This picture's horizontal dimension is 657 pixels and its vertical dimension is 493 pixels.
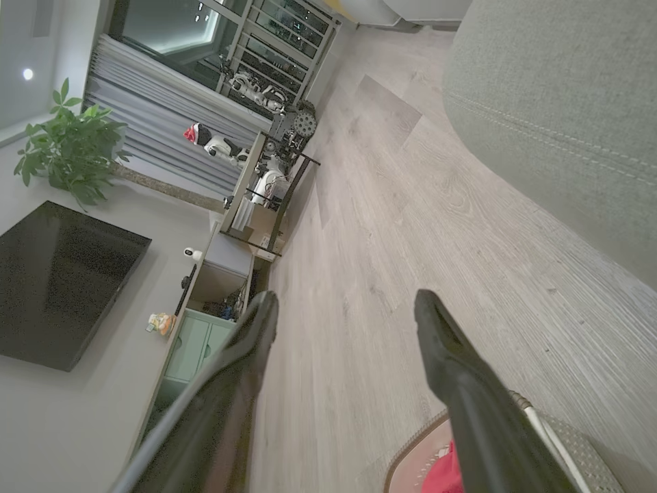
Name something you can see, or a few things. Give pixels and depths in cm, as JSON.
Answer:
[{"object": "green potted plant", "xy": [70, 148], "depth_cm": 323.0}, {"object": "dark flat screen", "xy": [29, 281], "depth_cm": 208.0}]

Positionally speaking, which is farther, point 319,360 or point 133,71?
point 133,71

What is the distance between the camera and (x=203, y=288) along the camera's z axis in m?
2.495

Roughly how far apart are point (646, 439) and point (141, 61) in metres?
4.391

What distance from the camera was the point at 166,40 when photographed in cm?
365.2

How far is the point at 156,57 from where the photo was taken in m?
3.700

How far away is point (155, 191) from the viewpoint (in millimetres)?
3364

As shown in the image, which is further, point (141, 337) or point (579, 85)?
point (141, 337)

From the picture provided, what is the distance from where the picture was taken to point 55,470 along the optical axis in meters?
1.481

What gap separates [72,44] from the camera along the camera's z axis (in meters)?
3.277

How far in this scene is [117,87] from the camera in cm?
358.4

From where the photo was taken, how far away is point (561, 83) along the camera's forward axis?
235 millimetres

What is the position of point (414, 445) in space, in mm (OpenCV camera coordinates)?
(129, 299, 507)

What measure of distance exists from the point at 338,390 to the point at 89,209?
106.32 inches

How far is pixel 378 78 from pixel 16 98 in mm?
3230

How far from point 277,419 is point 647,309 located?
1.383m

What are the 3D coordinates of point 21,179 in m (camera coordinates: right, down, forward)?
(-2.472, -0.538, 2.809)

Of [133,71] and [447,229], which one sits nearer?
[447,229]
